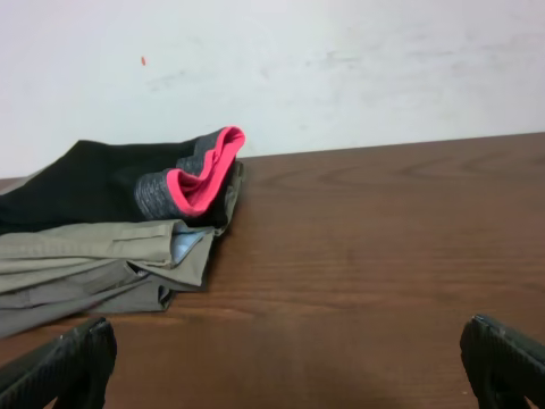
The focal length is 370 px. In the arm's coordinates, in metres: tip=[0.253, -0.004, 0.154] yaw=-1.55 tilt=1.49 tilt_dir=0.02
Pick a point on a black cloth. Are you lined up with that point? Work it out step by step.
Black cloth: pixel (78, 192)
Where the gripper would land if it went straight down: below the picture
Offset right in the picture ≈ -0.230 m
Offset up in the picture ≈ 0.276 m
Picture right, in the arm's axes = (cos(yaw), sin(yaw)) = (cos(-1.55), sin(-1.55)) = (0.021, -1.000)
Picture up, in the arm's axes = (-sin(yaw), cos(yaw)) = (1.000, 0.021)
Move = offset right * picture right + offset up * picture up = -0.230 * (0.021, -1.000) + 0.276 * (1.000, 0.021) = (0.271, 0.236) m
Goal = tip + move = (0.253, -0.004) + (0.271, 0.236) = (0.524, 0.232) m
Distance to move = sqrt(0.271^2 + 0.236^2) = 0.359 m
Lined up (within 0.02 m)? 0.359 >= 0.02, so no
